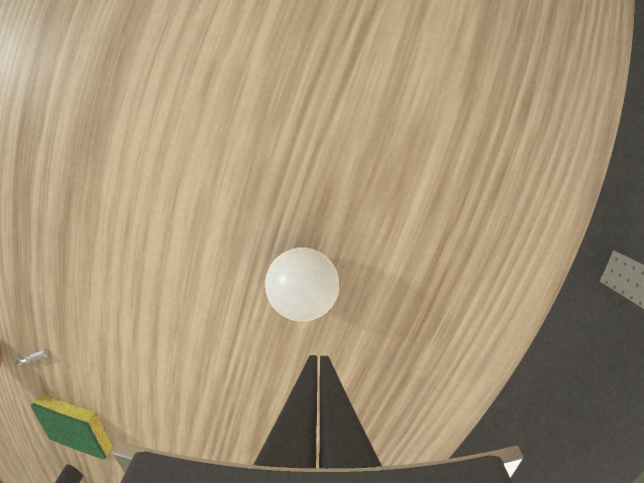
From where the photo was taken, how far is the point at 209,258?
225 mm

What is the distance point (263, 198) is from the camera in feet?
0.70

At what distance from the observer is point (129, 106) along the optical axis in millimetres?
194

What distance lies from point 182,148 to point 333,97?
0.10 meters

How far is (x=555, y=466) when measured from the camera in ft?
4.73

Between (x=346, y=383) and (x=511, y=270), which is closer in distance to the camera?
(x=511, y=270)

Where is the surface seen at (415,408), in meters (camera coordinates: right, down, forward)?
(0.084, 0.150, 0.268)

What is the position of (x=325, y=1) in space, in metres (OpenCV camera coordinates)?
(0.002, -0.155, 0.177)

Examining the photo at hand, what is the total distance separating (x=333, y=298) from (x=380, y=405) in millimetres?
137

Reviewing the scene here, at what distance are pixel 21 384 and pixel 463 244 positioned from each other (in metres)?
0.52

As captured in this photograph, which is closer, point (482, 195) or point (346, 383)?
point (482, 195)

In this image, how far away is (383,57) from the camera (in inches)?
7.42

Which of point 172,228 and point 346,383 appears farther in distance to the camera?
point 346,383

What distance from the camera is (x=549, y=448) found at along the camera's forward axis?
1366 millimetres

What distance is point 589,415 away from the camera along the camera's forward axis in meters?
1.31

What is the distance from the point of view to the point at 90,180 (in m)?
0.21

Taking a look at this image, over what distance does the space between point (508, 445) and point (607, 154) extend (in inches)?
68.64
